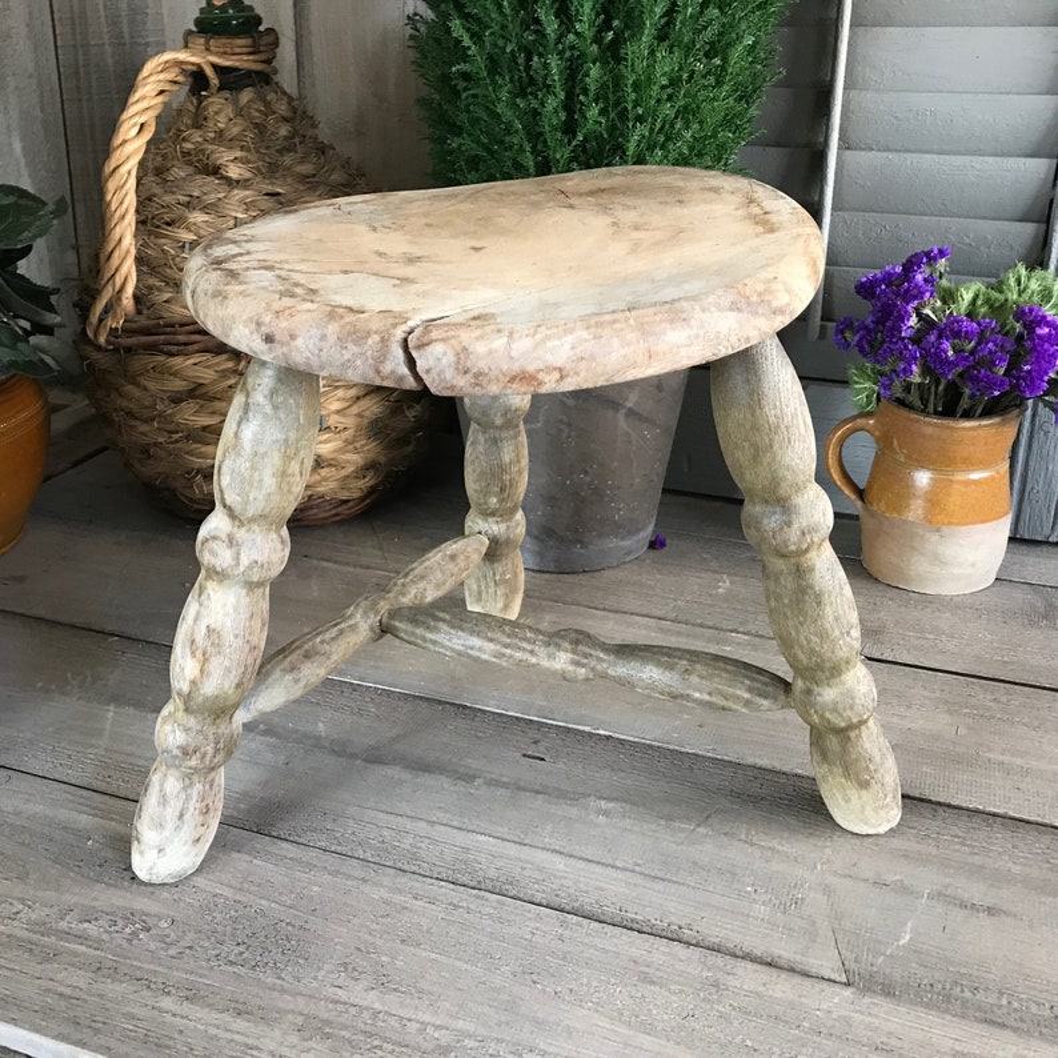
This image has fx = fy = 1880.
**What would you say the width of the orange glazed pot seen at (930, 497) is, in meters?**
Approx. 0.137 m.

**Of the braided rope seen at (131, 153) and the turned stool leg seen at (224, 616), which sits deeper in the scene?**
The braided rope.

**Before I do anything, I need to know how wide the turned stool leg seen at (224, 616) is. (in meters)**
Approx. 0.043 m.

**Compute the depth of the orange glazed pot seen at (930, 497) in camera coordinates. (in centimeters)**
Approx. 126.0 cm.

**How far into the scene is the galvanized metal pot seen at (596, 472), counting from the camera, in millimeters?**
Approx. 1299 mm.

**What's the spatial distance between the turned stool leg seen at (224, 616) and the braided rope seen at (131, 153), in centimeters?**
Approx. 37.2 cm.

